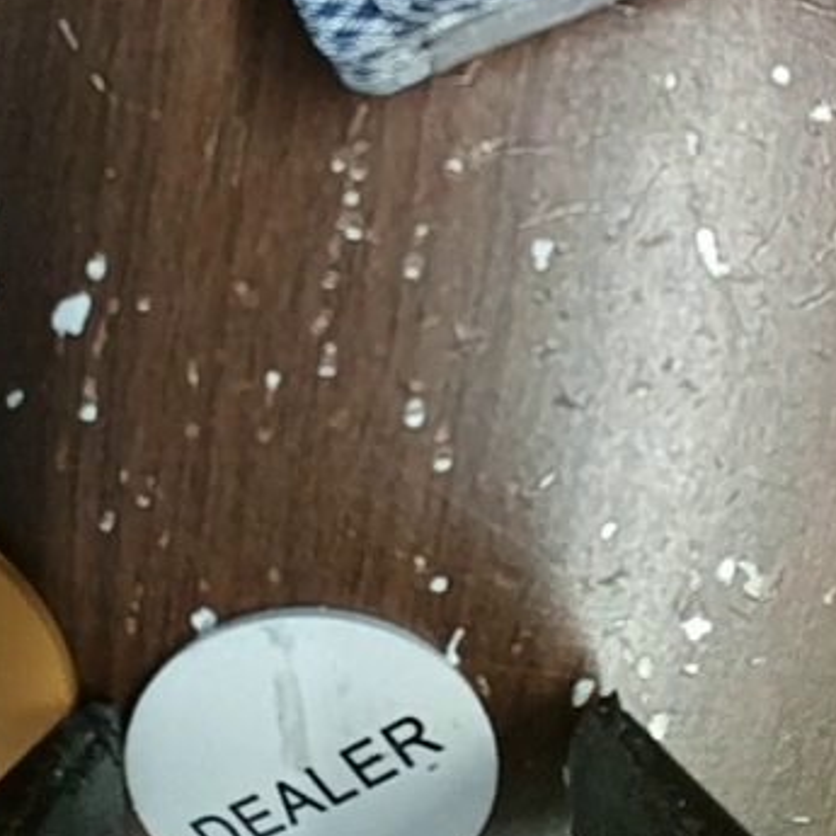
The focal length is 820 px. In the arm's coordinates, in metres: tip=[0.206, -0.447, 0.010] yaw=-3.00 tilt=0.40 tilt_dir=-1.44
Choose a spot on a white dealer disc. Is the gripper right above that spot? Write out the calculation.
White dealer disc: at (313, 747)
Going straight down, the gripper lands at: (348, 750)
Gap right in the image ≈ -0.004 m
Gap up in the image ≈ 0.002 m
Image right, in the arm's axes = (cos(yaw), sin(yaw)) = (cos(-3.00), sin(-3.00)) = (-0.990, -0.141)
Image up, in the arm's axes = (-sin(yaw), cos(yaw)) = (0.141, -0.990)
Move = gap right × image right + gap up × image up = -0.004 × (-0.990, -0.141) + 0.002 × (0.141, -0.990) = (0.004, -0.001) m
New position = tip + move = (0.206, -0.447) + (0.004, -0.001) = (0.210, -0.448) m
Distance to move = √(0.004² + (-0.001)²) = 0.004 m
Lined up (within 0.02 m)? 0.004 < 0.02, so yes
